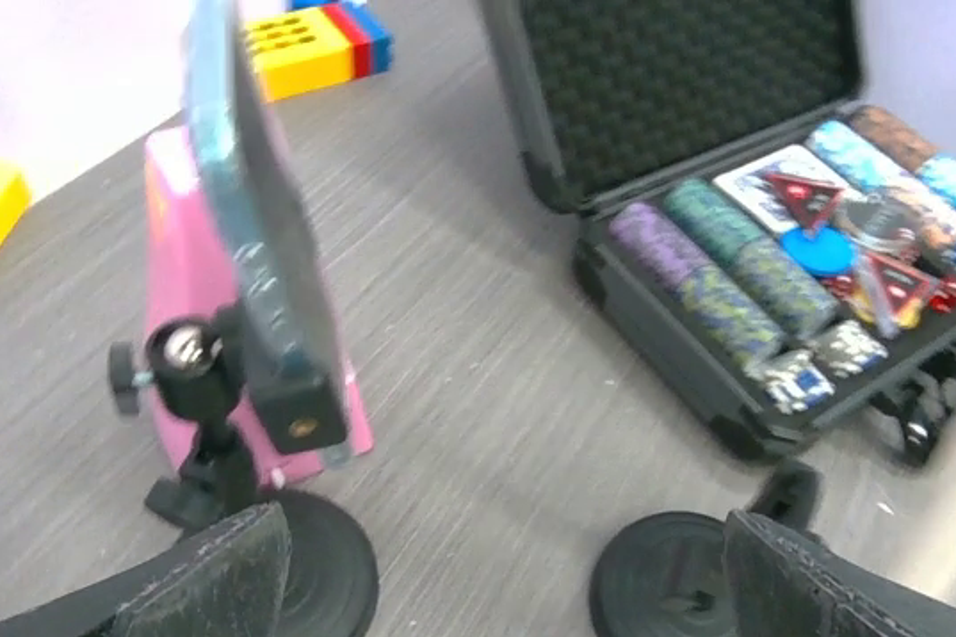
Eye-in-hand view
Under 20cm from my fingertips to the stand at pixel 193,374? Yes or no?
=> yes
